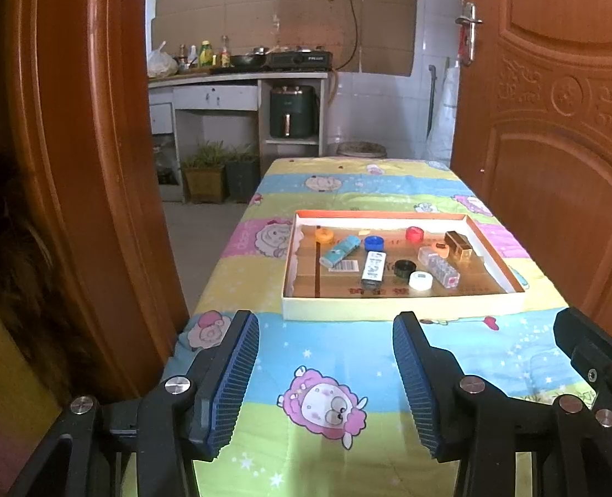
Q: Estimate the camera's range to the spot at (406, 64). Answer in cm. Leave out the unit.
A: 187
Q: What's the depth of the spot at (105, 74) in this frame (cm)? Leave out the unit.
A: 20
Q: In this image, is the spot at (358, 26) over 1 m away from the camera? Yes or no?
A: yes
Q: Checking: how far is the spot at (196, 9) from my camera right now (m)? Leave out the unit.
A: 1.81
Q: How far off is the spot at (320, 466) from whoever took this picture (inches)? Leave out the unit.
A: 9
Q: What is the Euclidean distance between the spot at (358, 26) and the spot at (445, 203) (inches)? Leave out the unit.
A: 67
